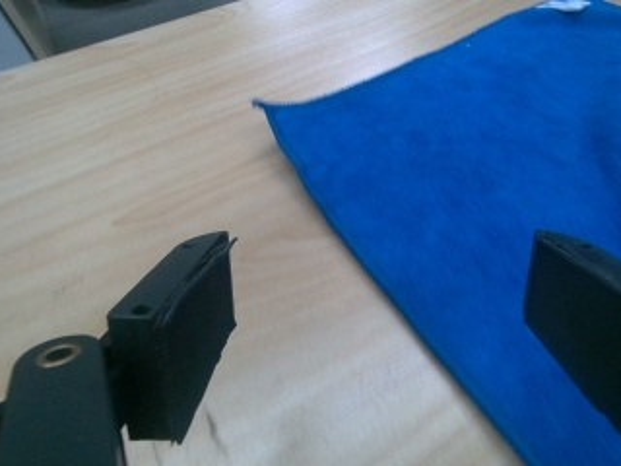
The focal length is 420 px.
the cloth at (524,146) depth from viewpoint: 23.1cm
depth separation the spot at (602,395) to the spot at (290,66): 22.0cm
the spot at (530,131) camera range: 23.8cm
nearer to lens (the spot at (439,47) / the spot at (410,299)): the spot at (410,299)
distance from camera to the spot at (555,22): 30.4cm
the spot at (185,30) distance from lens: 33.1cm
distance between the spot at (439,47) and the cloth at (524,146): 11.2cm
